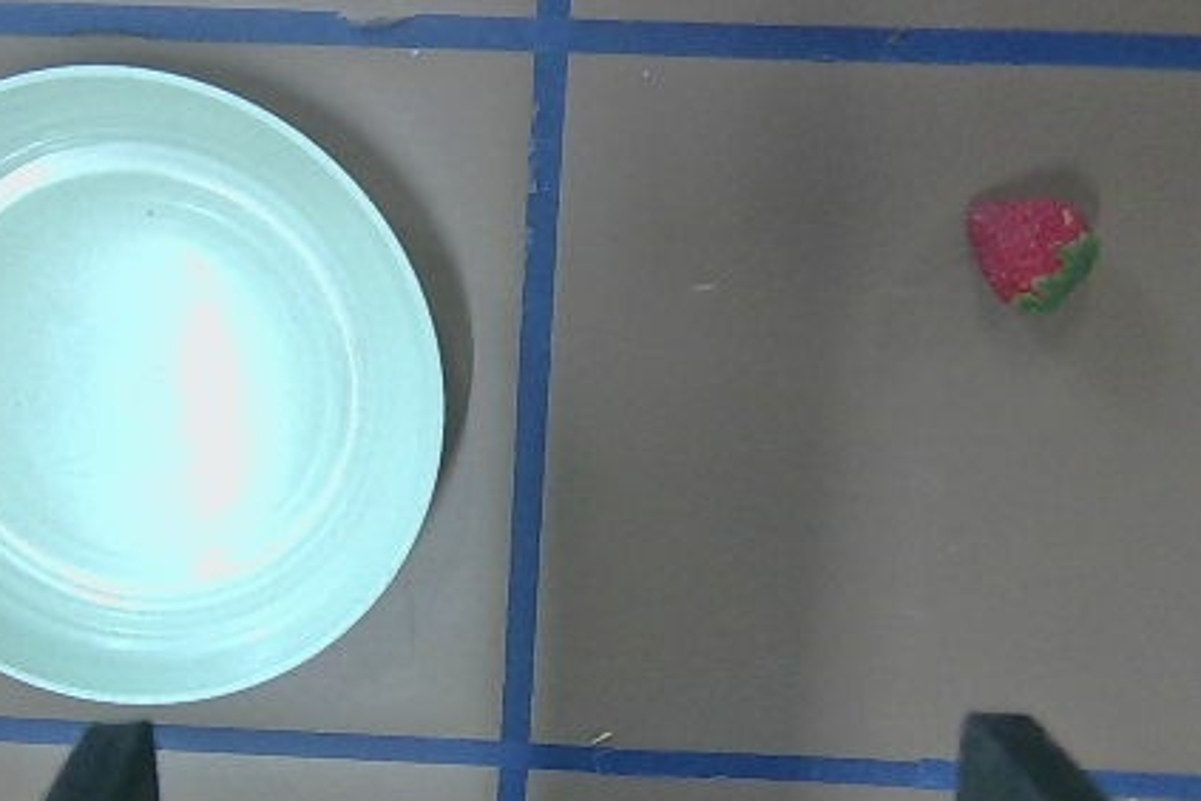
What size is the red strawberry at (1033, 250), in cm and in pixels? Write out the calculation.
Real size ≈ 3.1 cm
Edges: (1033, 200), (1033, 308)
Size in pixels = 308 - 200 = 108 px
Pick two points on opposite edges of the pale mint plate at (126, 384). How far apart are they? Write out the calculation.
Real size ≈ 19.4 cm
Edges: (122, 69), (122, 700)
Size in pixels = 700 - 69 = 631 px
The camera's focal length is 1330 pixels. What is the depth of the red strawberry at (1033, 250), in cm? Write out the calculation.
Depth = focal length × real size / size in pixels = 1330 × 3.1 / 108 = 38.2 cm
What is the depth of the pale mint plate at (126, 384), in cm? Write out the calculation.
Depth = focal length × real size / size in pixels = 1330 × 19.4 / 631 = 40.9 cm
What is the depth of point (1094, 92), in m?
0.387
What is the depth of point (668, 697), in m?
0.444
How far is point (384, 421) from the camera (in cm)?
40.8
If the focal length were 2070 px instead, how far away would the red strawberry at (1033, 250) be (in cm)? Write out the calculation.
Depth = focal length × real size / size in pixels = 2070 × 3.1 / 108 = 59.4 cm
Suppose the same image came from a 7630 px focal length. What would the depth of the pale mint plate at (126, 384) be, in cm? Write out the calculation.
Depth = focal length × real size / size in pixels = 7630 × 19.4 / 631 = 234.6 cm
